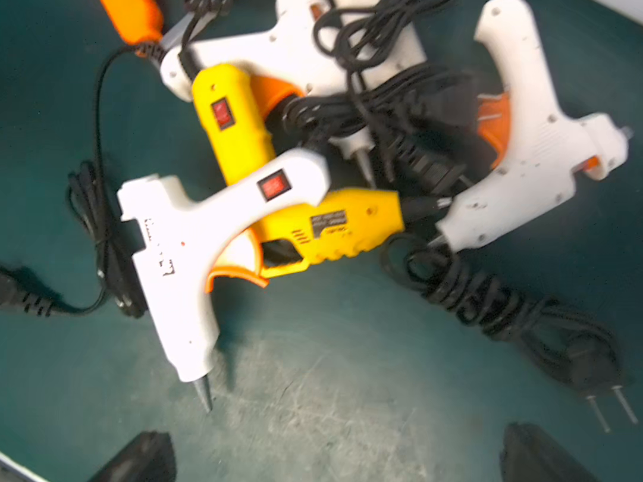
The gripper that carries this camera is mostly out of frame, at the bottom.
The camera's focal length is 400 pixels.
- Moving forward 10 inches along where it's aimed, does the hand stay short of the small white glue gun at [554, 146]?
- No
- in the cam frame, jaws up or down toward the small white glue gun at [554, 146]
Reply in plain English.
- In image space, the end effector points at the small white glue gun at [554, 146] after moving up.
- how far left or right do the fingers have to go to be in line with the small white glue gun at [554, 146]
Reply in plain English.
- Lining my fingers up with the small white glue gun at [554, 146] takes a sideways move of 4.5 inches to the right.
